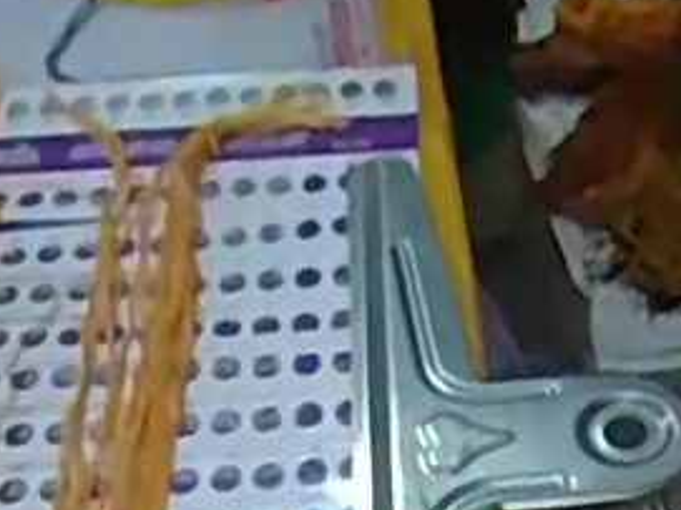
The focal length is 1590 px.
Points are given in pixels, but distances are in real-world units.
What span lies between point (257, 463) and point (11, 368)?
9.7 cm

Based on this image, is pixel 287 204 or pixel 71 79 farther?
pixel 71 79

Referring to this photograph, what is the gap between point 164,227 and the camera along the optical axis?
1.952 feet

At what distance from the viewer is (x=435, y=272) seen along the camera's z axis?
0.580m

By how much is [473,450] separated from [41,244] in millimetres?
190

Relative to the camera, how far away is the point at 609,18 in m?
1.688

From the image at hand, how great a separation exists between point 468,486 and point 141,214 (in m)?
0.184

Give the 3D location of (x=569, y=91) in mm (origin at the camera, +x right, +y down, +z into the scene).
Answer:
(225, -160, 1570)

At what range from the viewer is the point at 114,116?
0.640 m

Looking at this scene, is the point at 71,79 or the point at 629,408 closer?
the point at 629,408

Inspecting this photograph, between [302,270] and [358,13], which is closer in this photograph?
[302,270]

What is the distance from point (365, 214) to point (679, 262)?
849mm

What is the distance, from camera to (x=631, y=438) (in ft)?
1.602

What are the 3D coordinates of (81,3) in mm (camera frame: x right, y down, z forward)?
(-112, -109, 716)

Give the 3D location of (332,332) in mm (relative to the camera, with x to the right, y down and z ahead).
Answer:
(-3, 27, 542)

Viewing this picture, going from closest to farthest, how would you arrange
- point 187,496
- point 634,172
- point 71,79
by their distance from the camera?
point 187,496
point 71,79
point 634,172

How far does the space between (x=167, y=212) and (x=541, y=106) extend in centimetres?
98.9

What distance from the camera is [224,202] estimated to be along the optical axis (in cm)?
60.1

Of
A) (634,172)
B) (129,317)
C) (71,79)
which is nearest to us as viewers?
(129,317)

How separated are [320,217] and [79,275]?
8.9cm

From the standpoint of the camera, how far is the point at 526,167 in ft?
5.080

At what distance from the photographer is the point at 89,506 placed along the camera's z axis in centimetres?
49.3

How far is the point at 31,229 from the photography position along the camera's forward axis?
0.595 meters
